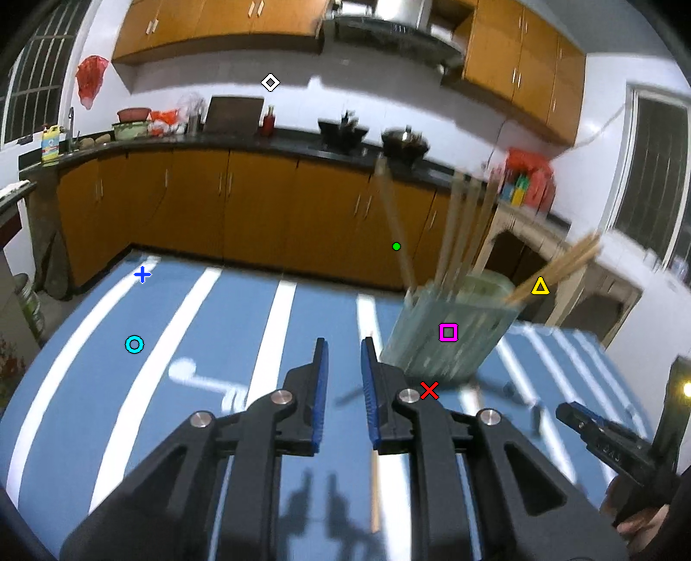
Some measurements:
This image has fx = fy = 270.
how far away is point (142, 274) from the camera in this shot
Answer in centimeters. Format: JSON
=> {"result_cm": 35.8}
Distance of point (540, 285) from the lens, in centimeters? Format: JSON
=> {"result_cm": 23.8}
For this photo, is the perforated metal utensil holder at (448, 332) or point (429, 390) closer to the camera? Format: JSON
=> {"result": "perforated metal utensil holder at (448, 332)"}
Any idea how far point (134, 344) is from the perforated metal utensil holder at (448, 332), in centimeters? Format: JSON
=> {"result_cm": 37.5}
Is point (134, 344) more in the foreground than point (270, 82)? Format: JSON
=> {"result": true}
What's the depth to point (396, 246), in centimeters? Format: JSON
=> {"result_cm": 154.2}
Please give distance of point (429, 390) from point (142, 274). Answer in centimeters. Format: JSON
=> {"result_cm": 48.4}
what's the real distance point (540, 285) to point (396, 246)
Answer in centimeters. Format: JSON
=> {"result_cm": 132.5}
